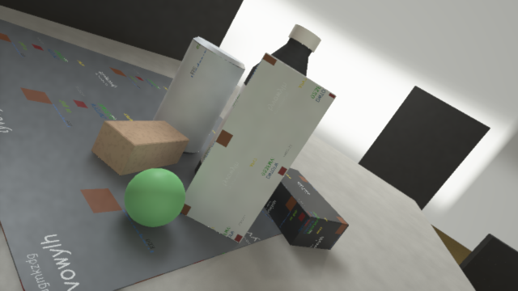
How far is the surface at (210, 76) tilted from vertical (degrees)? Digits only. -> 0
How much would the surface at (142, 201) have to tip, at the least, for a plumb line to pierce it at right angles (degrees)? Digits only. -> 76
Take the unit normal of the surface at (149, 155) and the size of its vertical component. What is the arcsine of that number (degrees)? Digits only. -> 0
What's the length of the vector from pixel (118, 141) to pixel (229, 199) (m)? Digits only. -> 0.10
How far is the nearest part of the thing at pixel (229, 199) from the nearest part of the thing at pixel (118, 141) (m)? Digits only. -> 0.03
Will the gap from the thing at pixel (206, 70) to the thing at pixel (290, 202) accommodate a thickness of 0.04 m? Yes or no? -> Yes.
